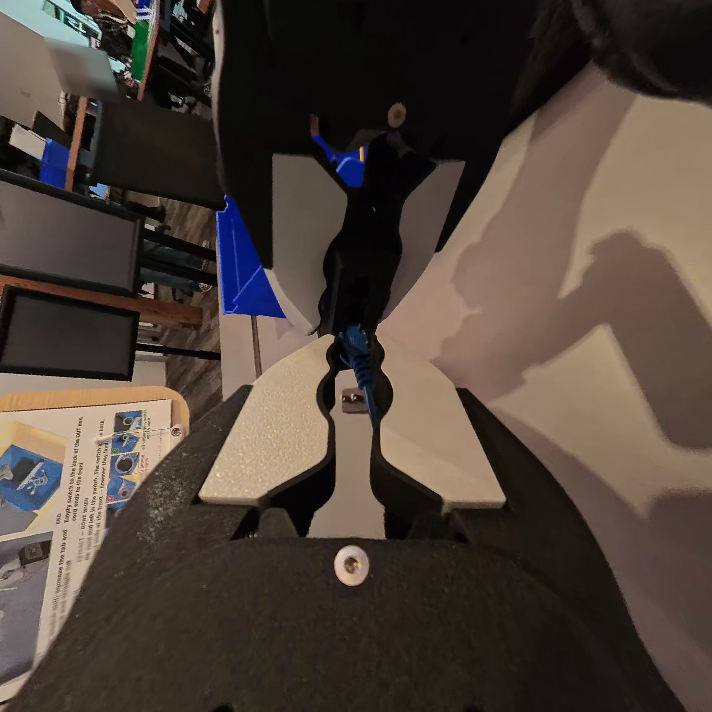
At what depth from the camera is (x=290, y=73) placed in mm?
72

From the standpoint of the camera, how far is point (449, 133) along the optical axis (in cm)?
9.9

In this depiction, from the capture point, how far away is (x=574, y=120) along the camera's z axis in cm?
23.4

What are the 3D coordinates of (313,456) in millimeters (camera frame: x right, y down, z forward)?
(-10, 24, 72)

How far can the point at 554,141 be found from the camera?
9.58 inches

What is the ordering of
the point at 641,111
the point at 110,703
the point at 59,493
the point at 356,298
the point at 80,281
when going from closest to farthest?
the point at 110,703
the point at 356,298
the point at 641,111
the point at 59,493
the point at 80,281

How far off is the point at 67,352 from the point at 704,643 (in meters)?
1.28

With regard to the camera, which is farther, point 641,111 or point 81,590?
point 641,111

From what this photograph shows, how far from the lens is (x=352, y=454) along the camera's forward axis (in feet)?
1.19

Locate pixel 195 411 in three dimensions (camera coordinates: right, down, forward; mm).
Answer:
(-1586, 548, 2955)

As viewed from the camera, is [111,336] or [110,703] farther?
[111,336]

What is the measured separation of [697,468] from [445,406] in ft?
0.63

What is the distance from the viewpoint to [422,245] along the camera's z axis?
0.13 m

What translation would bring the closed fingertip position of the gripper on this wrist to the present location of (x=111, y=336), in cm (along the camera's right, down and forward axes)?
(-79.5, -5.6, 82.5)

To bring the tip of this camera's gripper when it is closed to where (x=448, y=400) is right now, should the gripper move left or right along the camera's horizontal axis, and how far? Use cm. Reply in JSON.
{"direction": "right", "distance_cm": 2.9}

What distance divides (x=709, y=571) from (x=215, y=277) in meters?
1.17

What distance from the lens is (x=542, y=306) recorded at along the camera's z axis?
0.770ft

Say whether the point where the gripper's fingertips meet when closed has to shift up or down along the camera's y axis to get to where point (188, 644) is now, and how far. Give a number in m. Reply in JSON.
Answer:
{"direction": "down", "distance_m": 0.047}

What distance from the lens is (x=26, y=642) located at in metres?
0.30

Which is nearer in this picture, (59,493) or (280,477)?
(280,477)

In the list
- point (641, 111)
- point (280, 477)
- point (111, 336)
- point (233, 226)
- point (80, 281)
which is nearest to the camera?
point (280, 477)

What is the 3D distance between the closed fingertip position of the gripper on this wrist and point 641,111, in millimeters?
261

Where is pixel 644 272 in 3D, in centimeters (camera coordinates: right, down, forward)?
(18.8, -5.4, 19.5)

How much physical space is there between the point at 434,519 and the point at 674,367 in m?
0.21

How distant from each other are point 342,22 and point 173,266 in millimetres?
1064

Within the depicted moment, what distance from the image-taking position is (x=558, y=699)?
1.48 inches

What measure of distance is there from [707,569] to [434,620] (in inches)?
8.97
